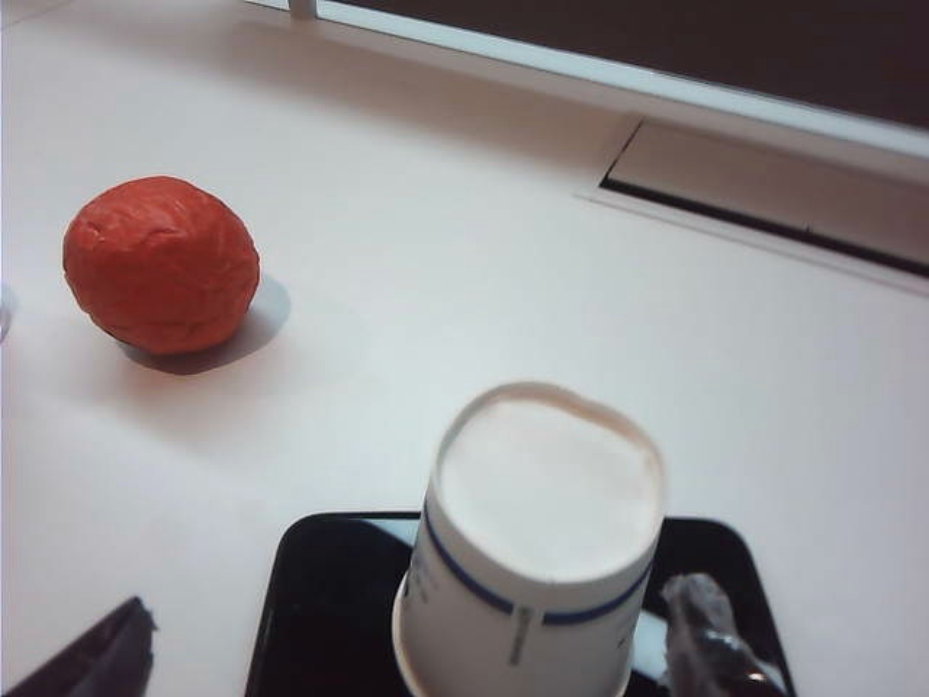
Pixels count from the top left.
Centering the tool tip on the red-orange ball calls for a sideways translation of 11 cm left.
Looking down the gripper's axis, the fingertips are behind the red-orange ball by 17 cm.
